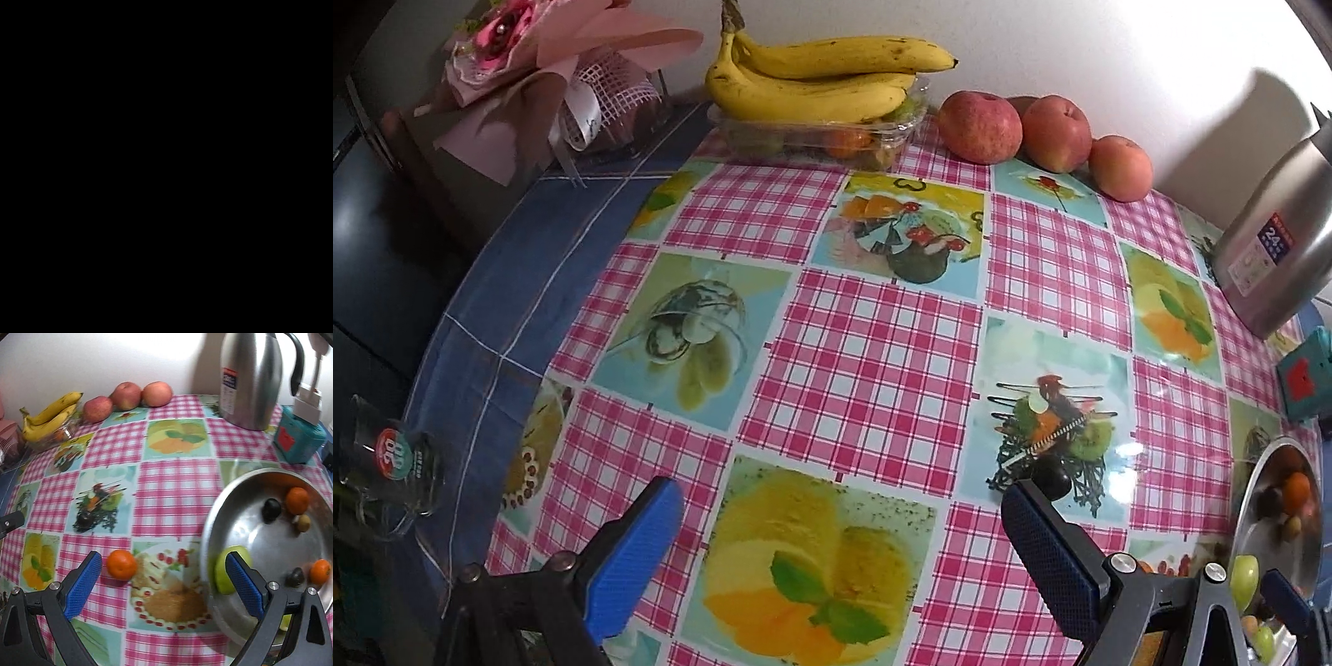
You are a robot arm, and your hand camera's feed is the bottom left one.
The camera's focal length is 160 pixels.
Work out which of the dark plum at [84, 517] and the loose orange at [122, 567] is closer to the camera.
the loose orange
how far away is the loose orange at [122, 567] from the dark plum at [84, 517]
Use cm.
9.4 cm
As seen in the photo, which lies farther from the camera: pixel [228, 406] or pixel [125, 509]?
pixel [228, 406]
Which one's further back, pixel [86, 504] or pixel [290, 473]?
pixel [86, 504]
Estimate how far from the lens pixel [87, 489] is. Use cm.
24.6 cm
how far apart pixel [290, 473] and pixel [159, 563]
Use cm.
22.3 cm
